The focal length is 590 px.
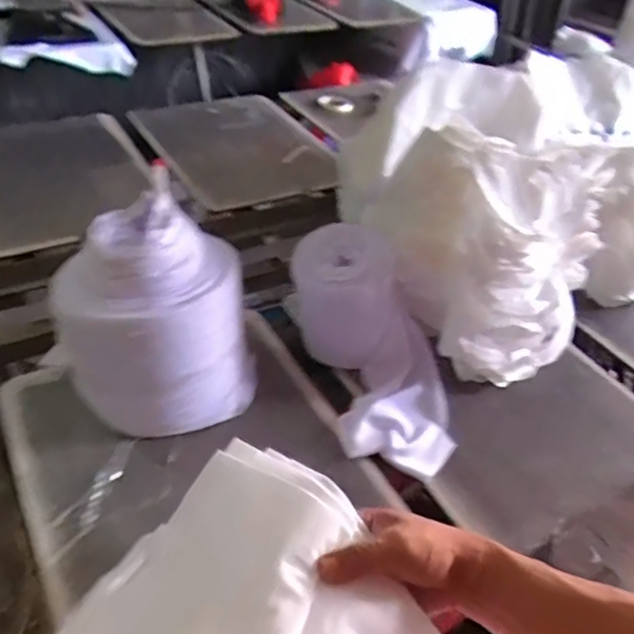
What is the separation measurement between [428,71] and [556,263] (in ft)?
1.173

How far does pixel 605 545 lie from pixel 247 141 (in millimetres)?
1444

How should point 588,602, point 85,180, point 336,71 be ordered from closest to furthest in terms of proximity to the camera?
point 588,602, point 85,180, point 336,71

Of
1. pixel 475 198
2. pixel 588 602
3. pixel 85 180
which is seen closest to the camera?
pixel 588 602

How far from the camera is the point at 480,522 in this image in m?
0.745

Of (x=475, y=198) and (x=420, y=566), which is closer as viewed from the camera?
(x=420, y=566)

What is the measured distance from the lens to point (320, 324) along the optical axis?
33.09 inches

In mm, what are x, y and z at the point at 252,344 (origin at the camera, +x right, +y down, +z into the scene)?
(-102, 43, 920)

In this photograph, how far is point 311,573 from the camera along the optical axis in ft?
1.442

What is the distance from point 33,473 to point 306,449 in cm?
34.9

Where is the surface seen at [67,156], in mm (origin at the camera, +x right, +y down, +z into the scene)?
(-563, -361, 1318)

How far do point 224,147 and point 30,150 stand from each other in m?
0.434

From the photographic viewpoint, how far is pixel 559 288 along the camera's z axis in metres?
0.901

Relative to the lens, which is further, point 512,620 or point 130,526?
point 130,526

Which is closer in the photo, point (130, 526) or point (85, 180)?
point (130, 526)

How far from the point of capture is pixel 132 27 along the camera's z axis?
2.226m

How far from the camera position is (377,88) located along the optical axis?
1.814 meters

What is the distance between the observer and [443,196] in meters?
0.799

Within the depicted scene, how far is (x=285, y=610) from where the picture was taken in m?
0.414

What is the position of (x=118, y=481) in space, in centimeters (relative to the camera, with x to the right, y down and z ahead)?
(-24.7, 20.4, 72.7)

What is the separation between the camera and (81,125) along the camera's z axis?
1.404 meters

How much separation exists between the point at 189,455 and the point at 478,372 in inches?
17.37

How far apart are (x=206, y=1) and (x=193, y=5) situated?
0.181ft
